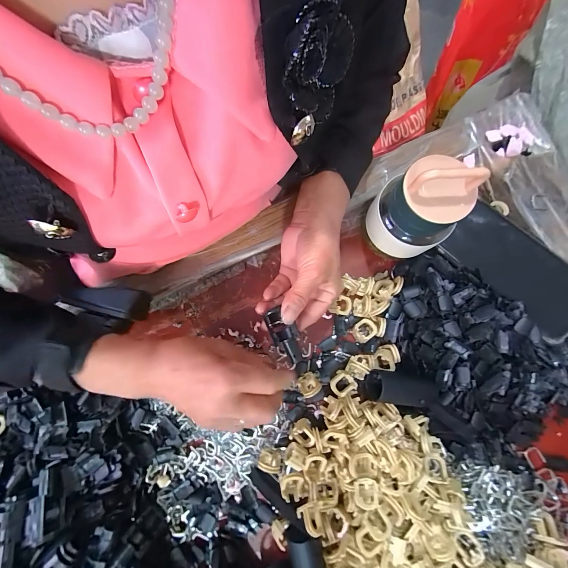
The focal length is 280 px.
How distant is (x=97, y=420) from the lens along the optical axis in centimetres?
27.8

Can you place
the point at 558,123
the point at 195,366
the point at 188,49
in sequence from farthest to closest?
the point at 558,123 > the point at 195,366 > the point at 188,49

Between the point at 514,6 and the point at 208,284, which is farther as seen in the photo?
the point at 514,6

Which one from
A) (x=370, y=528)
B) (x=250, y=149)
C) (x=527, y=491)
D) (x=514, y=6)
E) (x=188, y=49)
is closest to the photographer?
(x=188, y=49)

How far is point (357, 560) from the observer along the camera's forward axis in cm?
25.3

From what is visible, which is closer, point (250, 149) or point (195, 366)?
point (250, 149)

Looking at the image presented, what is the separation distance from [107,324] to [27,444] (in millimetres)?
164

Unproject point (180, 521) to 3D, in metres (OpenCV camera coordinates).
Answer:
(-0.106, 0.245, 0.284)

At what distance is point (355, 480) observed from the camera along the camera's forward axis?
0.865ft

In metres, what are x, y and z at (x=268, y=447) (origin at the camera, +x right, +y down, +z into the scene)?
(-0.016, 0.176, 0.296)

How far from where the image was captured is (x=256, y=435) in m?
0.29

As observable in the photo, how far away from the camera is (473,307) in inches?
11.14

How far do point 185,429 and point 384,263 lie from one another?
28.9 cm

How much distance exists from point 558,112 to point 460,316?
323 mm

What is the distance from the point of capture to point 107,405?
0.29m

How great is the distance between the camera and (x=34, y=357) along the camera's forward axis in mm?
203

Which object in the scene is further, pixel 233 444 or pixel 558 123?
pixel 558 123

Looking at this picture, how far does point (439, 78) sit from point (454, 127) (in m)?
0.55

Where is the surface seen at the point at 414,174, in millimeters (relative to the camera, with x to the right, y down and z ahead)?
(108, -91, 229)

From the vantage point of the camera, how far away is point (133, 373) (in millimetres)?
218

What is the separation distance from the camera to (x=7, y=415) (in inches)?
11.45

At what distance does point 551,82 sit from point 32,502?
740 mm
